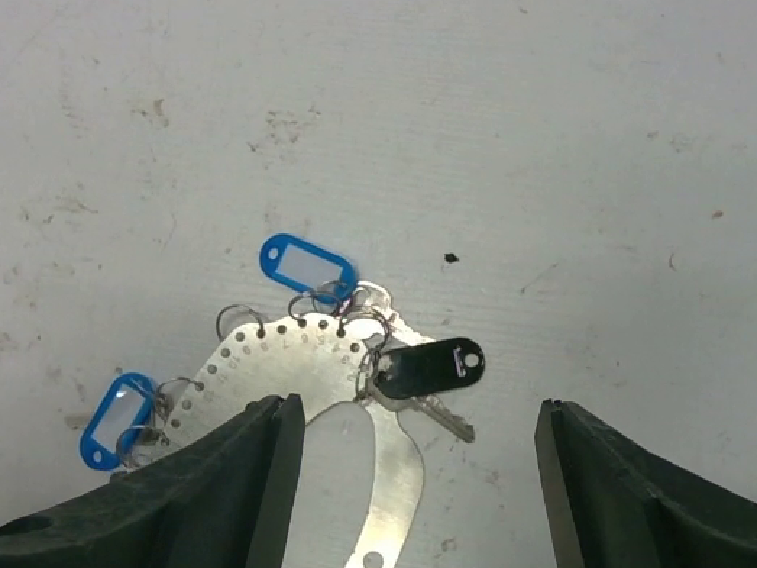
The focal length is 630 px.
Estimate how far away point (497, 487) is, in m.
0.269
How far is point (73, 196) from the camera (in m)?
0.309
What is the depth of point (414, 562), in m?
0.268
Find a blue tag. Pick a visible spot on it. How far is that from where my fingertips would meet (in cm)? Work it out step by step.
Where the fingertips would meet: pixel (416, 408), depth ≈ 14.9 cm
Blue tag: pixel (125, 407), depth ≈ 29.0 cm
Ahead = object depth - fingertip depth = 29.0 - 14.9 = 14.1 cm
Right of the fingertips ≈ -13.8 cm
Down from the fingertips ≈ 1.7 cm
Distance = √(ahead² + right² + down²) = √(14.1² + (-13.8)² + 1.7²) = 19.8 cm
